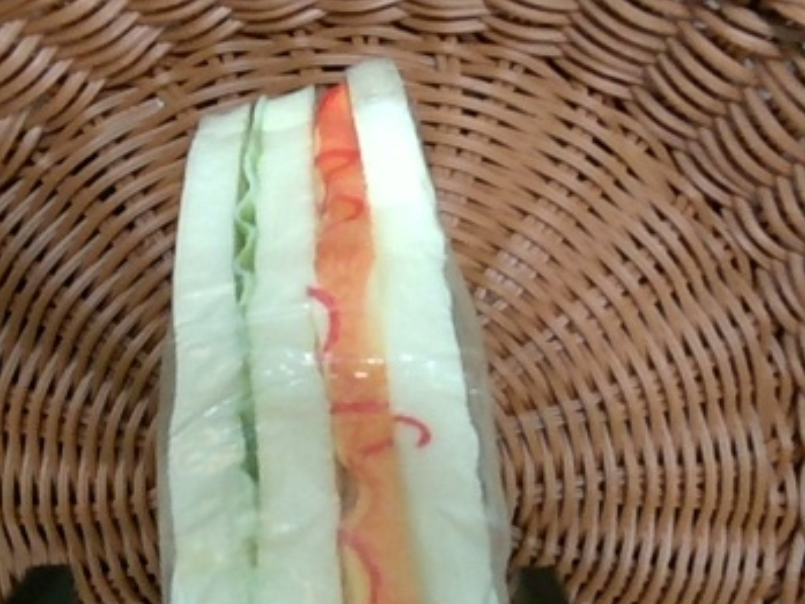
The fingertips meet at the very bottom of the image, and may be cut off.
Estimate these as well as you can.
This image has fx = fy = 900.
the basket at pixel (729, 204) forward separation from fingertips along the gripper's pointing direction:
5.7 cm
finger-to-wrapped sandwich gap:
4.0 cm
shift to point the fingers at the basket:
Right 9.7 cm, then up 6.8 cm
